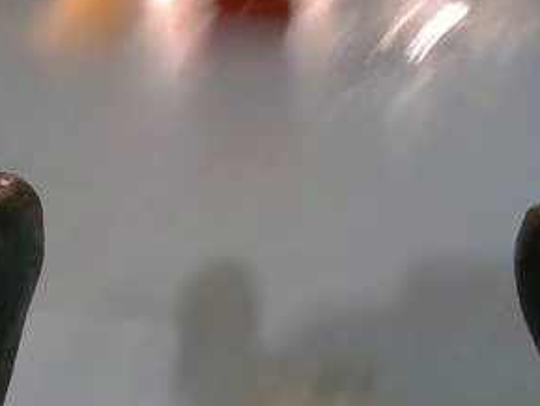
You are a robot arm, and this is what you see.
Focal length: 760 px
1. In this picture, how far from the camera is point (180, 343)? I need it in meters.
0.207 meters
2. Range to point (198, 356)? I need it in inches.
8.0 inches
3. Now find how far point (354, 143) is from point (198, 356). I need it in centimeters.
13.6 centimeters
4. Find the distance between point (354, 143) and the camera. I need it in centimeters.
31.0 centimeters
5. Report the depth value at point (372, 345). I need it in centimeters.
20.7 centimeters
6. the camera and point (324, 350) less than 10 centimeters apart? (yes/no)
no
